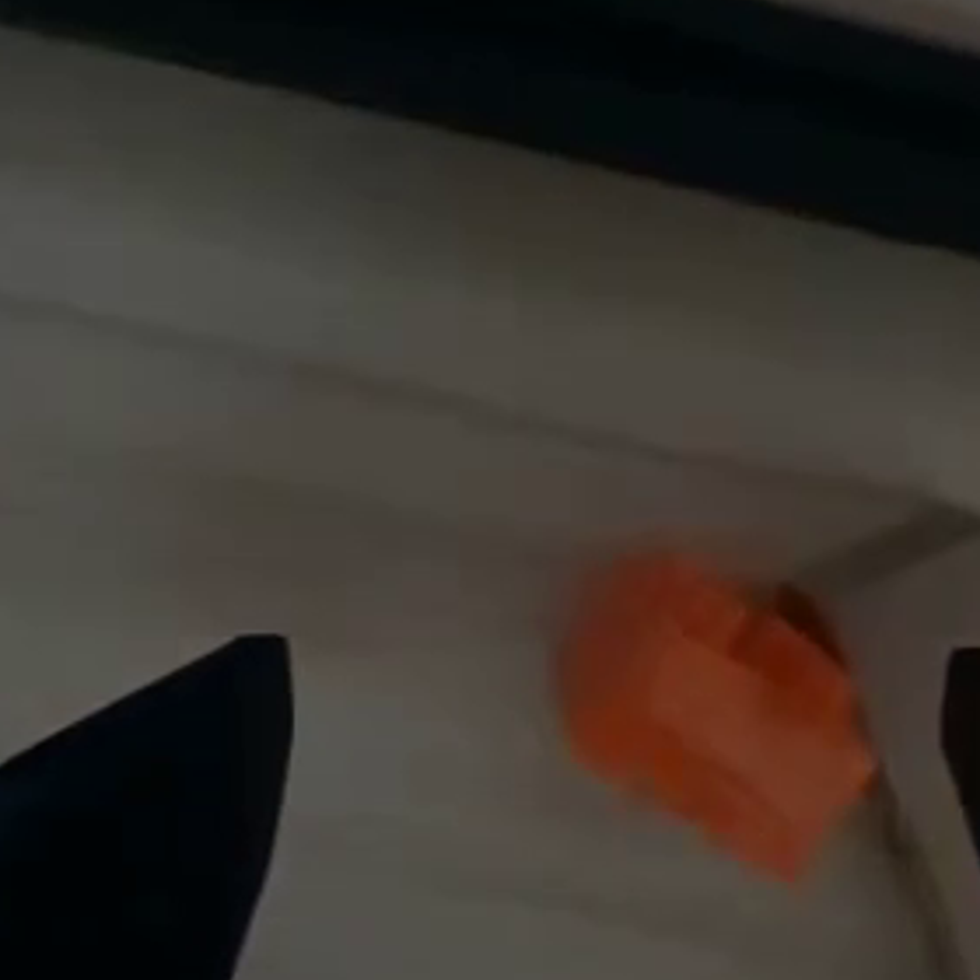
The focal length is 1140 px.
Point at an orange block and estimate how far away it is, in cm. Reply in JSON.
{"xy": [705, 691], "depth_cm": 12.8}
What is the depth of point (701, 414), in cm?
15.2
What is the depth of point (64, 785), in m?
0.073
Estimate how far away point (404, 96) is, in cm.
13.7
